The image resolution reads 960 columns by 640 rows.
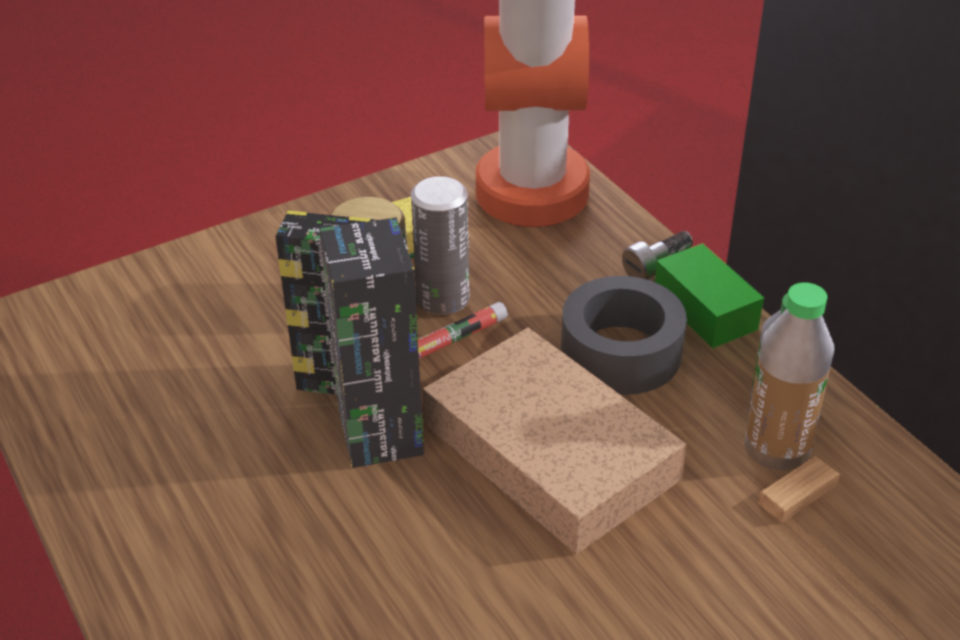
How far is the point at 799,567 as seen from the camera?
1061 mm

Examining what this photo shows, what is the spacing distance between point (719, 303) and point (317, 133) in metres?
1.662

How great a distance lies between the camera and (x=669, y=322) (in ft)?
3.993

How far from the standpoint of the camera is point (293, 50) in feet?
9.950

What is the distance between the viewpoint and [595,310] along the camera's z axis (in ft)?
4.139

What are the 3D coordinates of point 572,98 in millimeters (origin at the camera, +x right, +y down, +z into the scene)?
(93, -222, 1323)

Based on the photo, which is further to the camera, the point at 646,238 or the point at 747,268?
the point at 747,268

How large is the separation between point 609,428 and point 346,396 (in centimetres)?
22.4

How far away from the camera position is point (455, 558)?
1.071 metres

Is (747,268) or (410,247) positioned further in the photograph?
(747,268)

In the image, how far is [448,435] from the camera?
3.802 ft

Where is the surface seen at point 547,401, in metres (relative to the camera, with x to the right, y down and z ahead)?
(0.059, 0.071, 1.144)

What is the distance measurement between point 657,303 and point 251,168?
5.207ft

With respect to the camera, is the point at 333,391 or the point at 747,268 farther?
the point at 747,268

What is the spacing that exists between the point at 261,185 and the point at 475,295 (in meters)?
1.390

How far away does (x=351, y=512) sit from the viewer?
110.9 centimetres

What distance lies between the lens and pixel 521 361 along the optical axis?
3.883 feet
